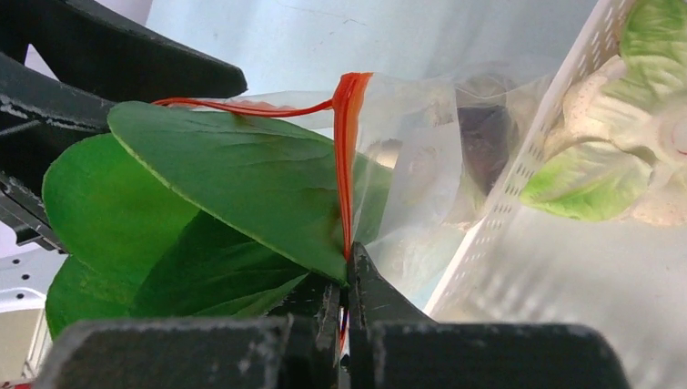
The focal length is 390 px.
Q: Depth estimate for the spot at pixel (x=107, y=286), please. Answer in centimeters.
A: 12.7
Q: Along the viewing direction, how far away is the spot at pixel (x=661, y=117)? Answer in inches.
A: 8.1
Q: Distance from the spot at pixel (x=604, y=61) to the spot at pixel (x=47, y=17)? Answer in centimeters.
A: 29.3
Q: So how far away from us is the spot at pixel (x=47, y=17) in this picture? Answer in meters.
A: 0.160
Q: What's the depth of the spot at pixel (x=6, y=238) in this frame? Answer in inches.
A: 26.2
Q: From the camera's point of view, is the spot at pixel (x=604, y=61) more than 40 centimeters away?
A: no
